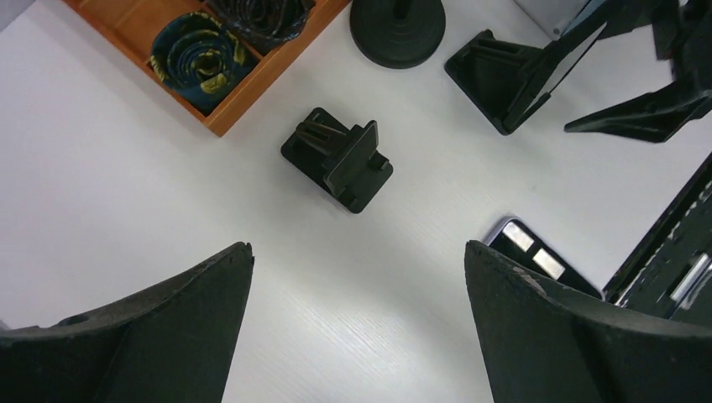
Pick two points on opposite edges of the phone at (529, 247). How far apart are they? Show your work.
Actual span ≈ 12.9 cm
Edge pixels: (495, 227), (589, 283)
Apparent span = √((589 − 495)² + (283 − 227)²) = 109 px
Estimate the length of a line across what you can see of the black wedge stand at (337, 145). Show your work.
Actual span ≈ 11.0 cm
Edge pixels: (305, 120), (384, 183)
Apparent span = √((384 − 305)² + (183 − 120)²) = 101 px
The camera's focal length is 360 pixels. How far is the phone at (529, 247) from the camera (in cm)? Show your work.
Distance from the camera = focal length × actual span / apparent span = 360 × 12.9 / 109 = 42.6 cm
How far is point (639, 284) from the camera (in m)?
0.43
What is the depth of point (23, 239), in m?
0.38
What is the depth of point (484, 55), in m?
0.40
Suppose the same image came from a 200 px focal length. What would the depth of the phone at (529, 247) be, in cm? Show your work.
Distance from the camera = focal length × actual span / apparent span = 200 × 12.9 / 109 = 23.7 cm
